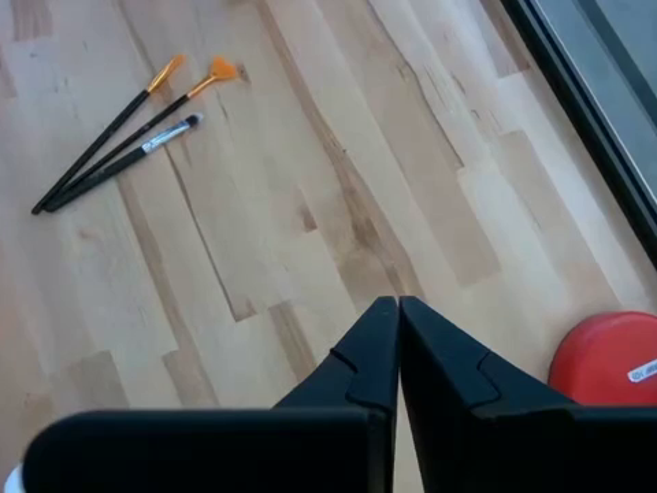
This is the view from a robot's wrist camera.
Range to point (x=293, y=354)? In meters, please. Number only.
0.342
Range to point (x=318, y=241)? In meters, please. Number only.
0.364
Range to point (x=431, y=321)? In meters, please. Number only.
0.089
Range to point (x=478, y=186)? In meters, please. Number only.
0.389
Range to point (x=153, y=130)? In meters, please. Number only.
0.375
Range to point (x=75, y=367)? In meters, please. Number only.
0.327
